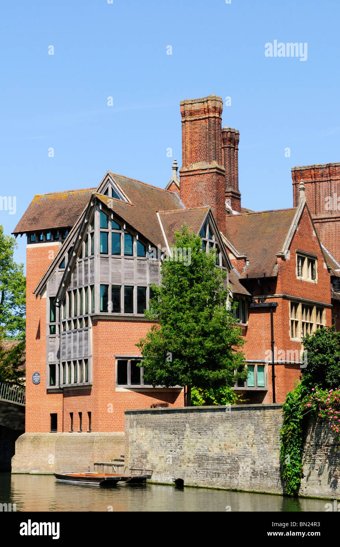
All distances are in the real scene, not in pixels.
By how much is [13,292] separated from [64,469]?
2342cm

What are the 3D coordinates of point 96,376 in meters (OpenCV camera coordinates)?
(-3.71, 5.21, 43.66)

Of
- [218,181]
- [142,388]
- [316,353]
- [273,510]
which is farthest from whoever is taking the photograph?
[218,181]

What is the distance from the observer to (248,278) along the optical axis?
50.9 meters

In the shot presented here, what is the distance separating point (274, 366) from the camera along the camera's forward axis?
49.8 m

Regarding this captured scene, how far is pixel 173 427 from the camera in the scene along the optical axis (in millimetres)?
37812

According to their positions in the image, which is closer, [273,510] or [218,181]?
[273,510]

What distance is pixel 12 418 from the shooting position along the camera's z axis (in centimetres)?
5350

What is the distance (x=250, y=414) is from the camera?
33.9 meters

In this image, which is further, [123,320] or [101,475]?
[123,320]

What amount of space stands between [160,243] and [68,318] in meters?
6.40

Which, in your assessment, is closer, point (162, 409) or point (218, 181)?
point (162, 409)

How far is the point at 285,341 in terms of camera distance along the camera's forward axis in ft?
163

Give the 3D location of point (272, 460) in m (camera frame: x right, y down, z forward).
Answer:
(3.85, 7.06, 32.69)

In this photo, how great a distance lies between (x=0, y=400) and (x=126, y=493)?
19.9 m

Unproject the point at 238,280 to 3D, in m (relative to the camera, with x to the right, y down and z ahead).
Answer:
(4.04, 0.40, 50.81)

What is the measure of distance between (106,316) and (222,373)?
7328mm

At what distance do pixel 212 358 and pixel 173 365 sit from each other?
1.92 m

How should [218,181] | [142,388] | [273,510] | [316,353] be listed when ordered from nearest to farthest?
[273,510]
[316,353]
[142,388]
[218,181]

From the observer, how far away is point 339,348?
36844 mm

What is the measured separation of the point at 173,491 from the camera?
3431 centimetres

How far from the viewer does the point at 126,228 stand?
4484 centimetres
